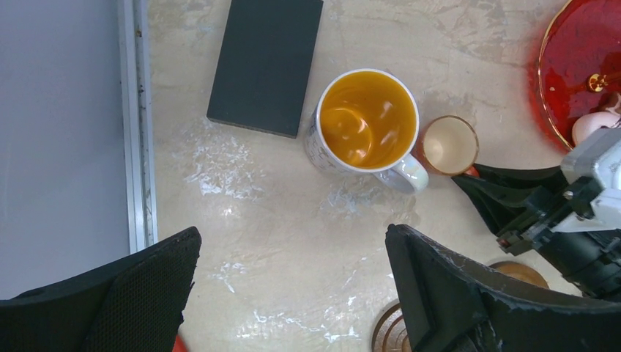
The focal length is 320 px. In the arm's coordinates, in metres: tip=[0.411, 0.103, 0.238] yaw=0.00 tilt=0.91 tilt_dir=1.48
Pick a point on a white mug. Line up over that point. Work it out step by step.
White mug: pixel (365, 87)
Going straight down, the gripper lands at: (286, 214)
Offset right in the picture ≈ 0.070 m
Offset up in the picture ≈ 0.119 m
Picture right, in the arm's axes = (cos(yaw), sin(yaw)) = (cos(0.00), sin(0.00)) = (1.000, 0.000)
Picture up, in the arm's axes = (-sin(yaw), cos(yaw)) = (0.000, 1.000)
Move = offset right × picture right + offset up × picture up = 0.070 × (1.000, 0.000) + 0.119 × (0.000, 1.000) = (0.070, 0.119) m
Goal = tip + move = (0.411, 0.103) + (0.070, 0.119) = (0.481, 0.222) m
Distance to move = √(0.070² + 0.119²) = 0.138 m
Lined up to begin with (within 0.02 m)? 0.138 ≥ 0.02, so no
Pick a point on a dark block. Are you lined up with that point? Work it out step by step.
Dark block: pixel (270, 32)
Going straight down, the gripper lands at: (286, 214)
Offset right in the picture ≈ -0.020 m
Offset up in the picture ≈ 0.201 m
Picture right, in the arm's axes = (cos(yaw), sin(yaw)) = (cos(0.00), sin(0.00)) = (1.000, 0.000)
Picture up, in the arm's axes = (-sin(yaw), cos(yaw)) = (0.000, 1.000)
Move = offset right × picture right + offset up × picture up = -0.020 × (1.000, 0.000) + 0.201 × (0.000, 1.000) = (-0.020, 0.201) m
Goal = tip + move = (0.411, 0.103) + (-0.020, 0.201) = (0.391, 0.304) m
Distance to move = √((-0.020)² + 0.201²) = 0.202 m
Lined up (within 0.02 m)? 0.202 ≥ 0.02, so no
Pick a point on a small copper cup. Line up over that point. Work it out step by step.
Small copper cup: pixel (447, 146)
Going straight down, the gripper lands at: (286, 214)
Offset right in the picture ≈ 0.181 m
Offset up in the picture ≈ 0.078 m
Picture right, in the arm's axes = (cos(yaw), sin(yaw)) = (cos(0.00), sin(0.00)) = (1.000, 0.000)
Picture up, in the arm's axes = (-sin(yaw), cos(yaw)) = (0.000, 1.000)
Move = offset right × picture right + offset up × picture up = 0.181 × (1.000, 0.000) + 0.078 × (0.000, 1.000) = (0.181, 0.078) m
Goal = tip + move = (0.411, 0.103) + (0.181, 0.078) = (0.592, 0.181) m
Distance to move = √(0.181² + 0.078²) = 0.197 m
Lined up to begin with (within 0.02 m)? 0.197 ≥ 0.02, so no
